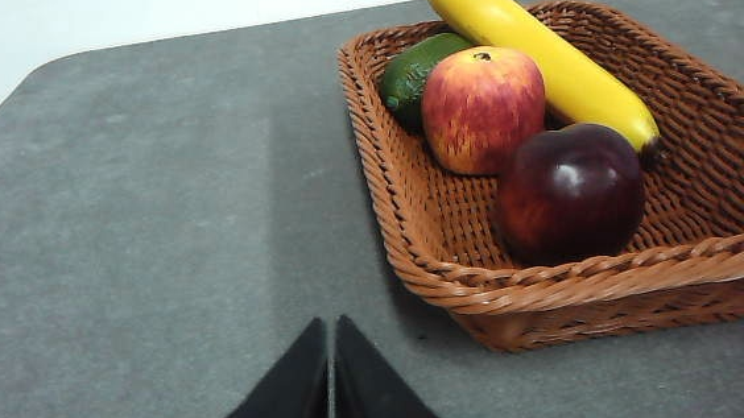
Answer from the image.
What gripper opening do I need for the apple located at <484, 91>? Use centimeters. 6.6
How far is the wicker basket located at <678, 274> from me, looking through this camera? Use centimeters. 20.5
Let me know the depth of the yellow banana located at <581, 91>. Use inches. 13.8
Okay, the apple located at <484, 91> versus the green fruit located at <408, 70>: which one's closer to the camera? apple
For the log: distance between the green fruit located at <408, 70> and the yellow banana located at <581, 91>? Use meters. 0.103
